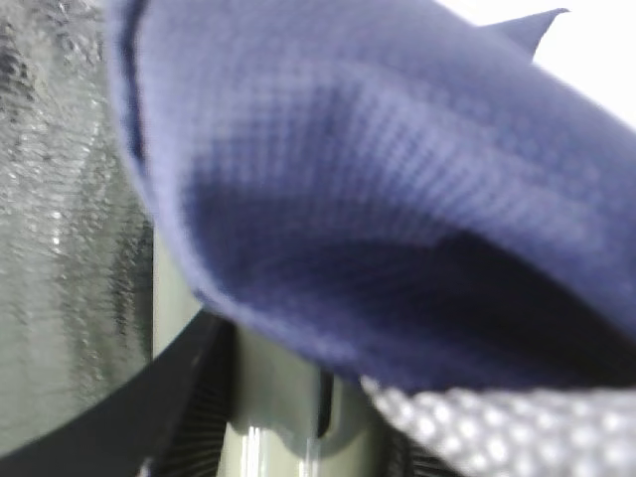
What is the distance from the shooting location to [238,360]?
0.109 meters

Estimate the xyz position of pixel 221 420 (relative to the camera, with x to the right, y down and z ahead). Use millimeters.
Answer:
(-19, 39, 96)

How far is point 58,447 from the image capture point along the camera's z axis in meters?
0.061

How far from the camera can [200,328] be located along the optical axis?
9.6cm

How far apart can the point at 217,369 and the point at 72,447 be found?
3.3 centimetres

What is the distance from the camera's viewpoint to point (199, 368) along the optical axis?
0.083 metres

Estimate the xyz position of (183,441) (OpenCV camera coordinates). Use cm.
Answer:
(-2.0, 3.2, 7.1)

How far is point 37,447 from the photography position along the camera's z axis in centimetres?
6.2

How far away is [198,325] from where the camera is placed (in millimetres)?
98

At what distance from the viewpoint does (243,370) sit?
102mm

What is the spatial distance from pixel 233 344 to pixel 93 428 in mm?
39

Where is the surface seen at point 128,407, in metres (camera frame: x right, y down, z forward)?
(-0.028, 0.027, 0.072)

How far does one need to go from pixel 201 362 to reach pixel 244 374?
18mm

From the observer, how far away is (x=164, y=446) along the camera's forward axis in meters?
0.062

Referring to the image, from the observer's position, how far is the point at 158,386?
0.255ft
